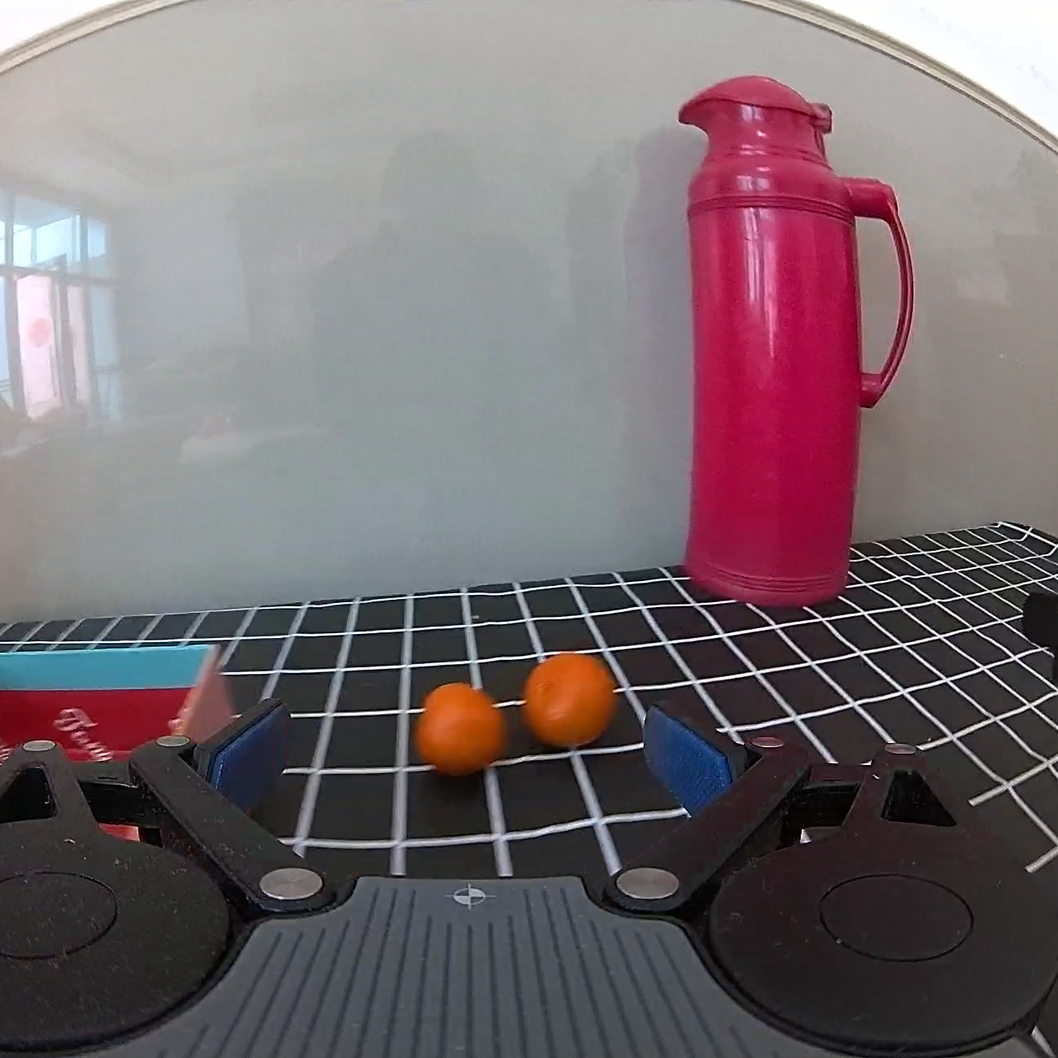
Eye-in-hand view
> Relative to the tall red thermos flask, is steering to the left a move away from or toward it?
Away from.
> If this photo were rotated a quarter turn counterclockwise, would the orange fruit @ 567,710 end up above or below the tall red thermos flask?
Below.
